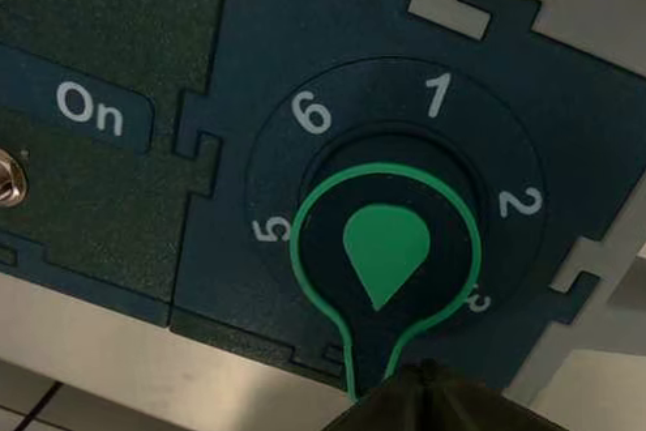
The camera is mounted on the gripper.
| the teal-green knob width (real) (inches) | 1.6 |
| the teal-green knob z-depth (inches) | 4.6 |
